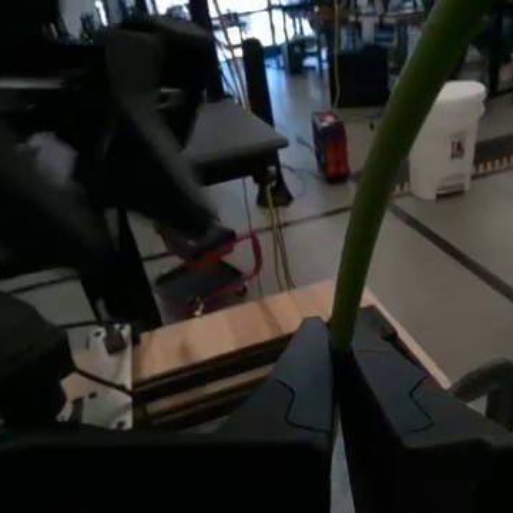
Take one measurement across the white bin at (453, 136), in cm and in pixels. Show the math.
Actual span ≈ 68.7 cm
Edge pixels: (433, 200), (457, 79)
Span in pixels = √((457 - 433)² + (200 - 79)²) = 123 px
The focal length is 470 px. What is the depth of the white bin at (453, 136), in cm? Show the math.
Depth = focal length × actual span / span in pixels = 470 × 68.7 / 123 = 262.5 cm
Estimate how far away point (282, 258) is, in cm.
235.8
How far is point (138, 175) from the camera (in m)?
0.147
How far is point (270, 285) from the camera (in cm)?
215.2
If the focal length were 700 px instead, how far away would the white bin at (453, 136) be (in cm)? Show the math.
Depth = focal length × actual span / span in pixels = 700 × 68.7 / 123 = 391.0 cm
